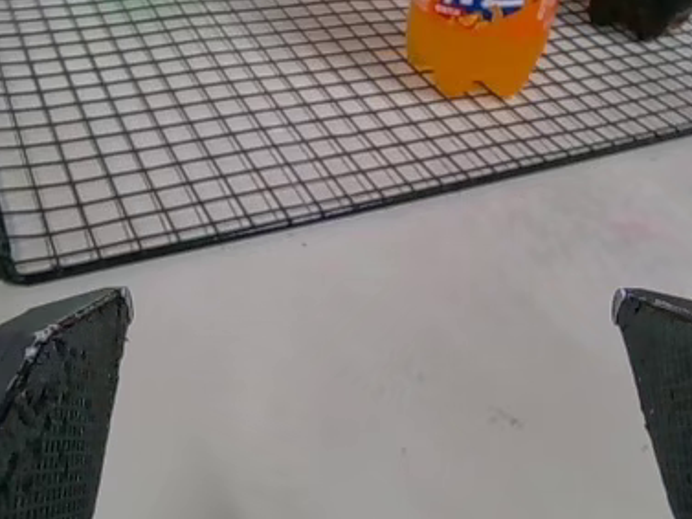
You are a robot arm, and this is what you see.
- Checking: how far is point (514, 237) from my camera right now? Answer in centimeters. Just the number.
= 25.0
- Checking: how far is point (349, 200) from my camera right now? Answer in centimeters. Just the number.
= 25.2
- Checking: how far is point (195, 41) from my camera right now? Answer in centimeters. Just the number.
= 32.1
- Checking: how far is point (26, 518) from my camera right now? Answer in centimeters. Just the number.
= 6.6
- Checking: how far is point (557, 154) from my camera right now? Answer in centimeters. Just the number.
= 29.3
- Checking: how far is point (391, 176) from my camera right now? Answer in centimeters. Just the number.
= 26.6
